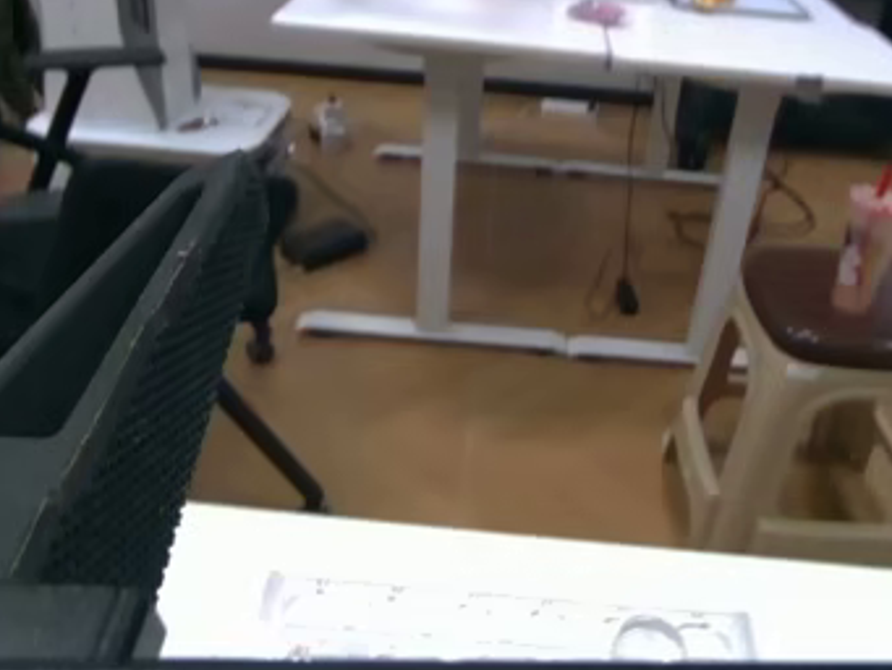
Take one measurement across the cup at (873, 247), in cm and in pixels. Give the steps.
Real size ≈ 18.5 cm
Opposite edges: (862, 312), (884, 191)
Apparent size = √((884 − 862)² + (312 − 191)²) = 123 px
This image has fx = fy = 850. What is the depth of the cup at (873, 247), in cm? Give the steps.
Depth = focal length × real size / apparent size = 850 × 18.5 / 123 = 127.8 cm
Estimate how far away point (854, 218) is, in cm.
120.2
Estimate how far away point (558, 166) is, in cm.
272.3
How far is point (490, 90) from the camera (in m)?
3.339
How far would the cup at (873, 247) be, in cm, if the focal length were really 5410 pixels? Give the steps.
Depth = focal length × real size / apparent size = 5410 × 18.5 / 123 = 813.7 cm
